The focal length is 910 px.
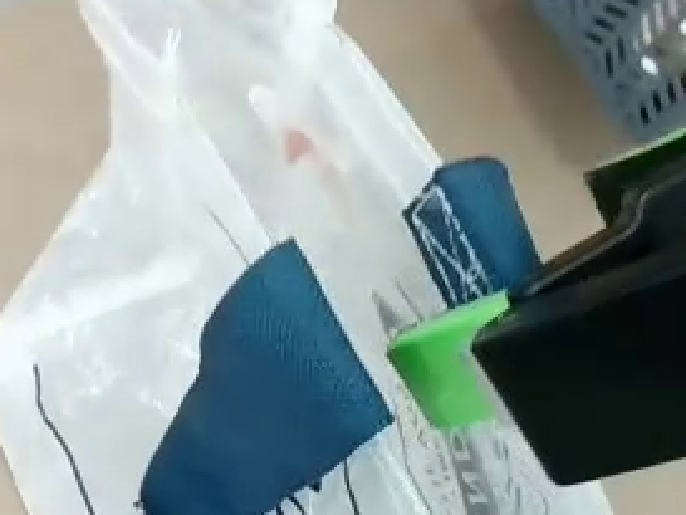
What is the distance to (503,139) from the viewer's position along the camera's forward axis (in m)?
0.526

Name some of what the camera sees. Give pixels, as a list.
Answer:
- bag [209,267]

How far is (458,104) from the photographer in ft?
1.715

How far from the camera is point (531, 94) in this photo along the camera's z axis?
0.542 m

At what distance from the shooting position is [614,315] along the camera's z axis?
0.118m

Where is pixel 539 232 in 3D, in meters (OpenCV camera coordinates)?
(0.112, -0.016, 0.517)

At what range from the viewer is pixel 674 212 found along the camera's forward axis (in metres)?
0.137

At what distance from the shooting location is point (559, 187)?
0.530 metres

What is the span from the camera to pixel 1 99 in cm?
44.0

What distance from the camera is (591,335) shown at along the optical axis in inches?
4.76

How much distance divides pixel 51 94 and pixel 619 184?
322 mm

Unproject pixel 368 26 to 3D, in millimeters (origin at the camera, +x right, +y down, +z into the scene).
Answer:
(14, -135, 518)
